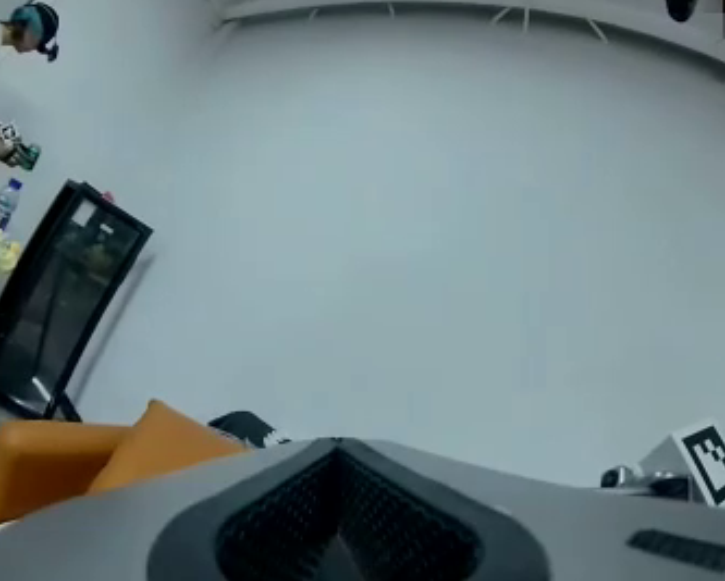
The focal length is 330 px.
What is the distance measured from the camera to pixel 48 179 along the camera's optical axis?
128.8 cm

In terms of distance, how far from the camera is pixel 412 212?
1.054 m

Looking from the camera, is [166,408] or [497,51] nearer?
[166,408]

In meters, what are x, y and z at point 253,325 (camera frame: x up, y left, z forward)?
(-0.118, 0.362, 1.053)

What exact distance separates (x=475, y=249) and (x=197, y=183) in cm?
124.7

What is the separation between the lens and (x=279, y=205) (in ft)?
3.944

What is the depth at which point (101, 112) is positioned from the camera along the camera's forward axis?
1.408 m

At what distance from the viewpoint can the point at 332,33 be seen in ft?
5.113

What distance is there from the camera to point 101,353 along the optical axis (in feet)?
3.890

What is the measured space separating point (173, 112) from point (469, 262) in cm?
196.6

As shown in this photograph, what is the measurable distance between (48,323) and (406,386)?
1.392 metres

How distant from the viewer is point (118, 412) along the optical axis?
3.493ft

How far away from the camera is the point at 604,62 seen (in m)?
1.075

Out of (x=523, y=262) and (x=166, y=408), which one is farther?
(x=523, y=262)

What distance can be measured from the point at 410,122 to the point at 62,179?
186.2cm

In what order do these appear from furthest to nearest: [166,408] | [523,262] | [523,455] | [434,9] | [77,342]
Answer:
[434,9], [77,342], [523,262], [523,455], [166,408]

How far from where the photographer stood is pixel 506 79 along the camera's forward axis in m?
1.156

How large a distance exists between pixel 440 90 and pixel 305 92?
639mm

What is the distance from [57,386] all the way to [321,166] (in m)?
1.432

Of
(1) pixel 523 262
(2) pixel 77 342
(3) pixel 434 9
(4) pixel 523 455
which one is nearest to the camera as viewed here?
(4) pixel 523 455

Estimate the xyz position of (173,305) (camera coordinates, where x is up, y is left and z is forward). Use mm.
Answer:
(-63, 743, 1168)

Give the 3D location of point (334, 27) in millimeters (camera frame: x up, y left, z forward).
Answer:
(1524, 140, 1579)

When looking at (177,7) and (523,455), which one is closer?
(523,455)
